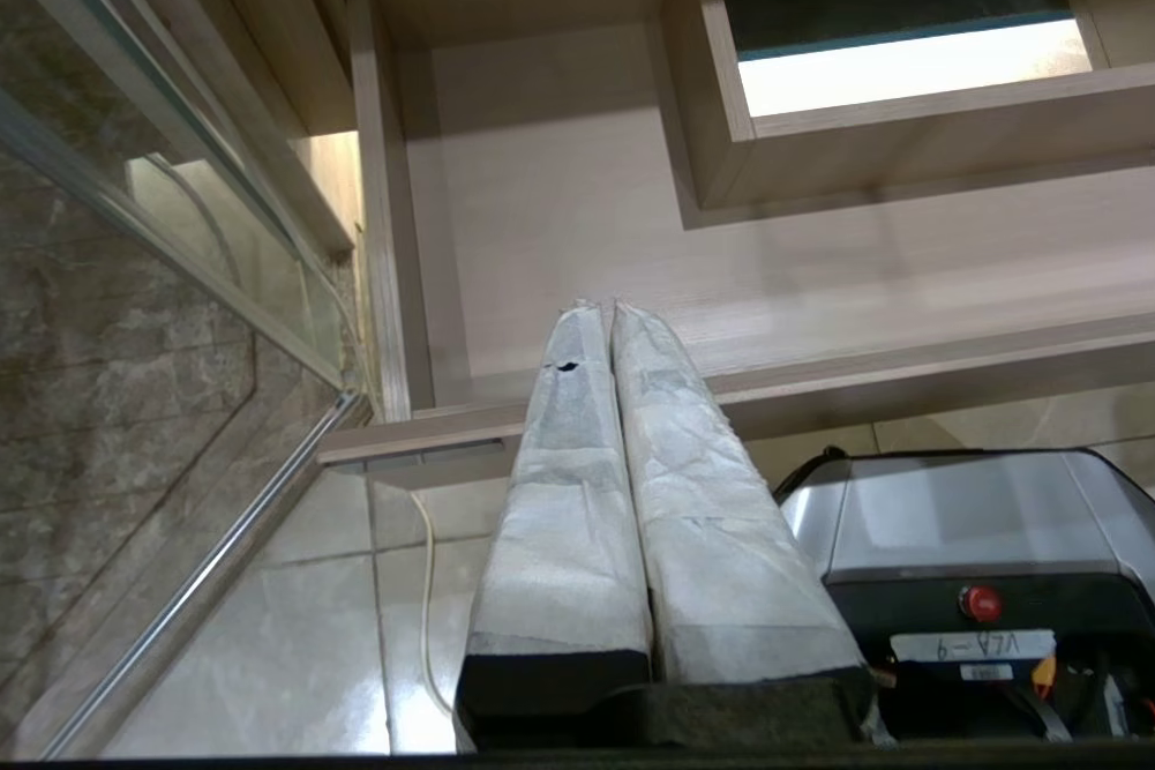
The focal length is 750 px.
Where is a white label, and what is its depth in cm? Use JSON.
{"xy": [952, 647], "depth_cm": 57.8}
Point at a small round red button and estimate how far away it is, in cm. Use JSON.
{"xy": [979, 598], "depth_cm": 57.6}
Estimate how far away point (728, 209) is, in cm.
64.6
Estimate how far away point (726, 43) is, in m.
0.548
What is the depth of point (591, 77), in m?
0.676
